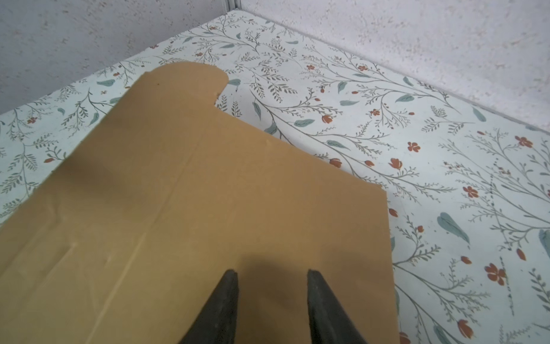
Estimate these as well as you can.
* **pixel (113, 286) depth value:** 0.082 m
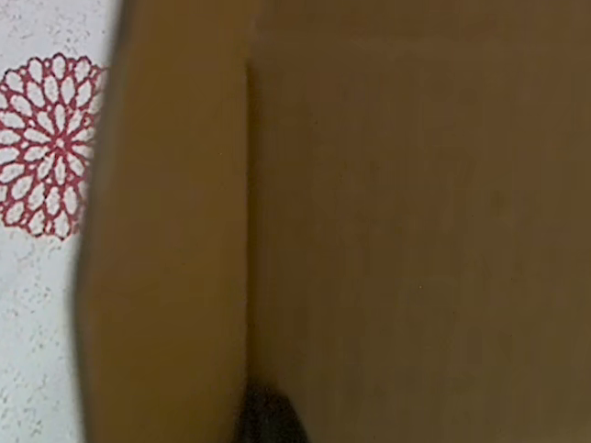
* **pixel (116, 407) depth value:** 0.071 m
